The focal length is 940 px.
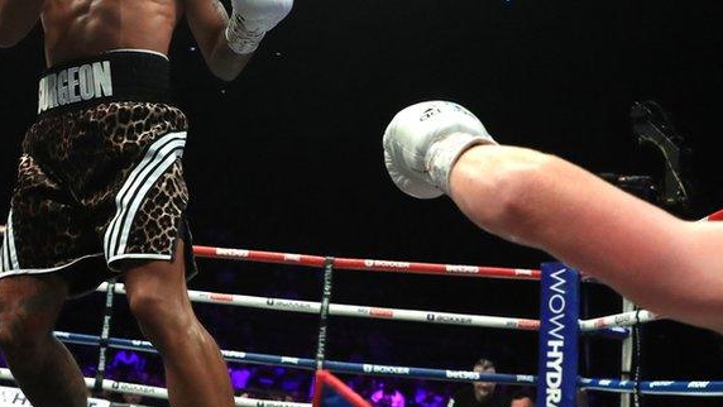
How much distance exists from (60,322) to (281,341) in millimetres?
2424

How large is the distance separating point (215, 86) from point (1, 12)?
27.7ft

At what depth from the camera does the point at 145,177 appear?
196 centimetres

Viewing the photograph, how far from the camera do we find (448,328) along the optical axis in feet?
36.2

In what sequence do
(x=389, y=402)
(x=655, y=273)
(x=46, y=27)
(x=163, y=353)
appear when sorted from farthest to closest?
(x=389, y=402)
(x=46, y=27)
(x=163, y=353)
(x=655, y=273)

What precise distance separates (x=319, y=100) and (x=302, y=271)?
6.79ft

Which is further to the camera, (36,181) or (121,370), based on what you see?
(121,370)

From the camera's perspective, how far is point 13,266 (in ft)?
6.68

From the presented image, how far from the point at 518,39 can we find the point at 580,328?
6714mm

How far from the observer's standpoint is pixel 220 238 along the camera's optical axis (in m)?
10.8

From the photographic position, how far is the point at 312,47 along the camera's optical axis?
10.1 meters

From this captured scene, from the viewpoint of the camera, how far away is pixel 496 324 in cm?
426

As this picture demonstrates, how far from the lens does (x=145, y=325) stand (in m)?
1.85

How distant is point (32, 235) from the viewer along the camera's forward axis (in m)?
2.03

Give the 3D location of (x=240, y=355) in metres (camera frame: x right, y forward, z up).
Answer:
(-0.56, 4.38, -0.70)

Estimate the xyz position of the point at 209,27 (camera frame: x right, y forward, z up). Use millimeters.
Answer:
(-369, 2254, 427)

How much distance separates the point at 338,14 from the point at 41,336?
8157mm

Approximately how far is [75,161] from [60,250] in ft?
0.63

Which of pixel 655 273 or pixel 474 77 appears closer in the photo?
pixel 655 273

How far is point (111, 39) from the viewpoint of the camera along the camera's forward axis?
2.10 m

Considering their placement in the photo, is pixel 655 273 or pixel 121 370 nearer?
pixel 655 273

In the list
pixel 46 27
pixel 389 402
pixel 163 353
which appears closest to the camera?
pixel 163 353

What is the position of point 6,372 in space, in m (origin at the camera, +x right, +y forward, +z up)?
(-1.62, 4.32, -0.77)
